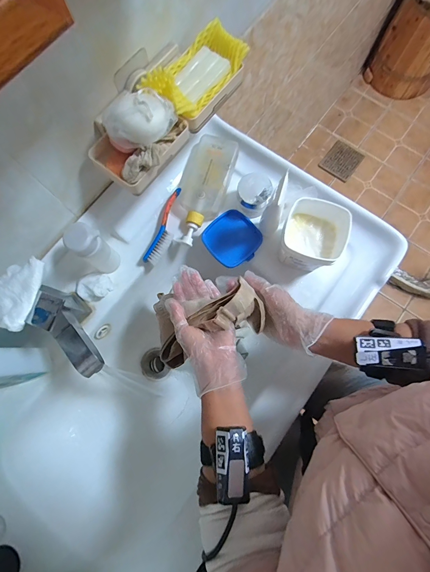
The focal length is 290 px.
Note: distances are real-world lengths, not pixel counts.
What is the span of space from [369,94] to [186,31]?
5.385 ft

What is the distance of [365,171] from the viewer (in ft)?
5.094

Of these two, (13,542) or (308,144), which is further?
(308,144)

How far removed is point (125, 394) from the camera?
600 mm

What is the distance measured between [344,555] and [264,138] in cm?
111.9

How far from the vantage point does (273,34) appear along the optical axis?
650 mm

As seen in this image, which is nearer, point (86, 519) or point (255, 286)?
point (255, 286)

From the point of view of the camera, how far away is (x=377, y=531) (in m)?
0.177

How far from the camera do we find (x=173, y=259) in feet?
1.956

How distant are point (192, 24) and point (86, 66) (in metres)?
0.200

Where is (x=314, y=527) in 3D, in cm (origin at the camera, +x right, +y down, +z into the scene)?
(7.1, 17.1, 20.4)

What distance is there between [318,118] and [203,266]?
1386 millimetres

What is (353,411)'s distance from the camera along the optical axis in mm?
300

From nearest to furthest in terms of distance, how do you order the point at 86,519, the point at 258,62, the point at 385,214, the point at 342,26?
the point at 86,519
the point at 258,62
the point at 342,26
the point at 385,214

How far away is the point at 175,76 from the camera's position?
16.98 inches

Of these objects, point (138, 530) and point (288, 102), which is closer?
point (138, 530)

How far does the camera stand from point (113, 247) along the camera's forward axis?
1.785ft

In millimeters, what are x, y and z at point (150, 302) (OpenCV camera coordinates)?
(-138, 34, 615)

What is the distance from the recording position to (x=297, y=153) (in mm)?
1582

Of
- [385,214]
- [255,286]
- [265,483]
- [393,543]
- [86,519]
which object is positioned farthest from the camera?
[385,214]

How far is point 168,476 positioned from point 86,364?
1.012 ft

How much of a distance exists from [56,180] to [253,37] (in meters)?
0.511

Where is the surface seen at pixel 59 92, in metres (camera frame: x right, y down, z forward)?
(-0.184, -0.229, 0.341)
